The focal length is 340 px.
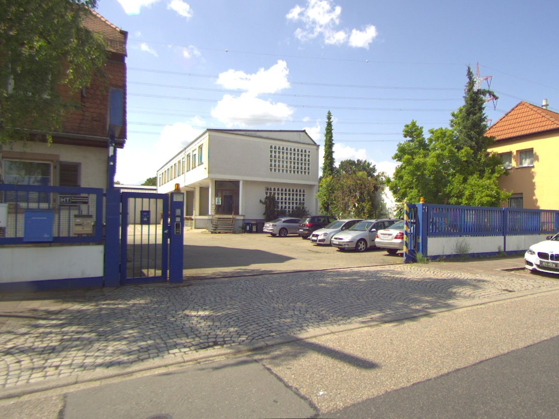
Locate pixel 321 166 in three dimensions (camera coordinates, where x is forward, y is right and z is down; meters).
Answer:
(32.38, 4.01, -3.89)

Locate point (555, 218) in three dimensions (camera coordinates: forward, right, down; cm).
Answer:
(1548, 1307, 39)

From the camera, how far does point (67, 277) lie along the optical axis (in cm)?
682

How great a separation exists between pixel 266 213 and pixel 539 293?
25970 mm

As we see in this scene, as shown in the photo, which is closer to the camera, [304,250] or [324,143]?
[304,250]

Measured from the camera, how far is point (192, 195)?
45.2m

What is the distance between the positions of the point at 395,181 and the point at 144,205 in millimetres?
15867

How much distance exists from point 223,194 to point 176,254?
1166 inches

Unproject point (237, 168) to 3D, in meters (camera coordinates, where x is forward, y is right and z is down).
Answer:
(30.85, -3.75, -3.49)

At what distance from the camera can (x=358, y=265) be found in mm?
10098

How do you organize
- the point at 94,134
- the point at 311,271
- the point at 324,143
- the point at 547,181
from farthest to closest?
the point at 324,143 → the point at 547,181 → the point at 94,134 → the point at 311,271

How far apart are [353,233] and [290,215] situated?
16.9 metres

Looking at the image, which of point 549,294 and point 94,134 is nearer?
point 549,294

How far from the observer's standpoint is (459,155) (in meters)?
18.1

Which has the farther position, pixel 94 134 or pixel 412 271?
pixel 94 134

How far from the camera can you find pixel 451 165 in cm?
1866

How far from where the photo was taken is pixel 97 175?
1111 centimetres

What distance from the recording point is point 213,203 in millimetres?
32173

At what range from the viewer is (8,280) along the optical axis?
254 inches

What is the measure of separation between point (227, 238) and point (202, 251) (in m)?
7.21

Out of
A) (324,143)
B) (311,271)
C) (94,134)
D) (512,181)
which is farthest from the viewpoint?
(324,143)

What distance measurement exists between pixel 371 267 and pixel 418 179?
981cm

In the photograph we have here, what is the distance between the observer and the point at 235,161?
30.8m
